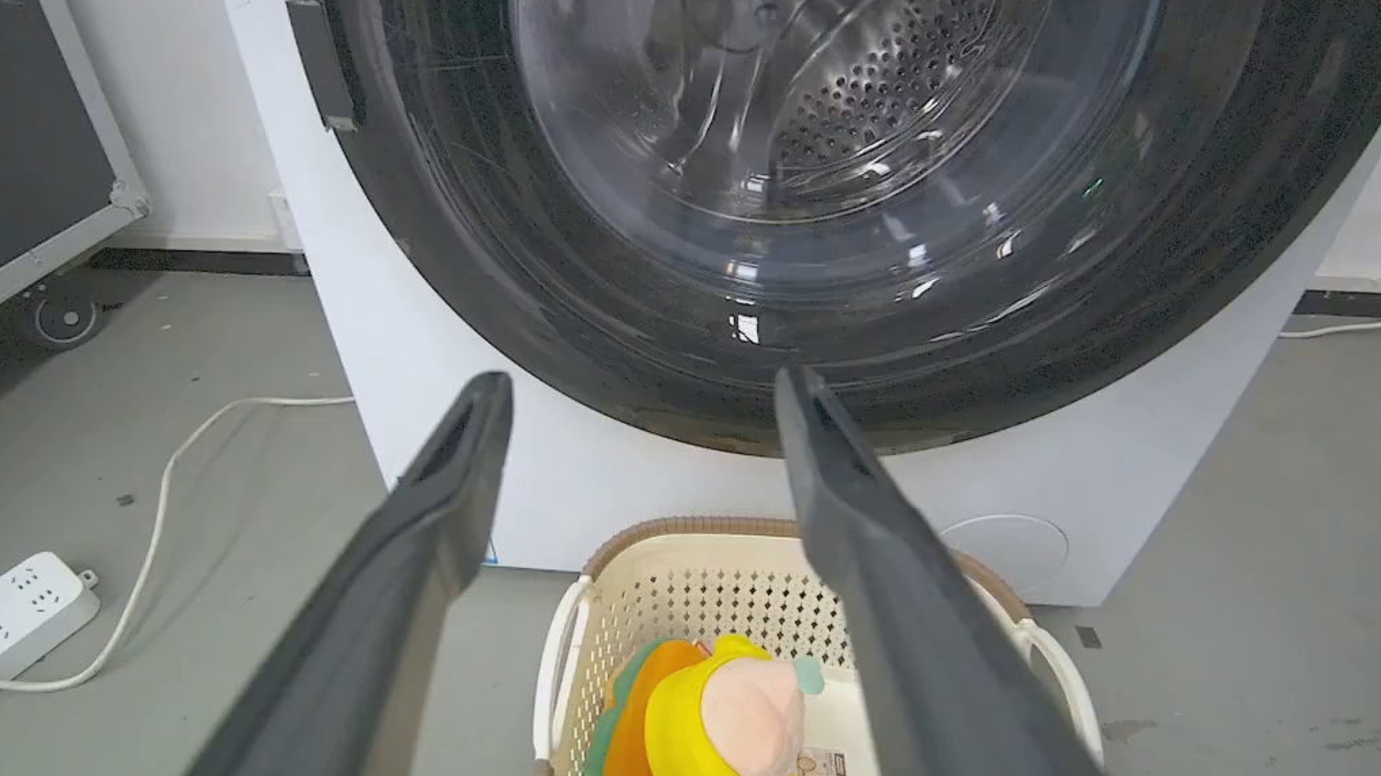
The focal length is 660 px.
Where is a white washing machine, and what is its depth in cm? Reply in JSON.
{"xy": [918, 133], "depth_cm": 37.7}
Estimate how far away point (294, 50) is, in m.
0.341
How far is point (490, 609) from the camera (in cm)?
60.4
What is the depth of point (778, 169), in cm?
39.7
